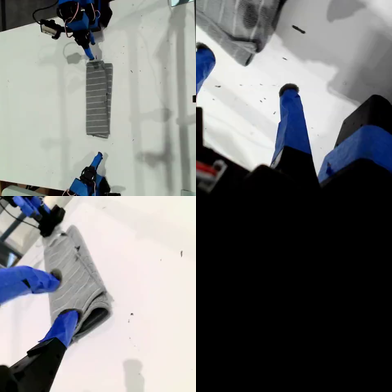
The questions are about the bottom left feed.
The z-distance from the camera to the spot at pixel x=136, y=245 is 0.251 m.
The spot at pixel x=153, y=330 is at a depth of 0.173 m.
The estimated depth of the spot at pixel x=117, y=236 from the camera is 0.290 m.
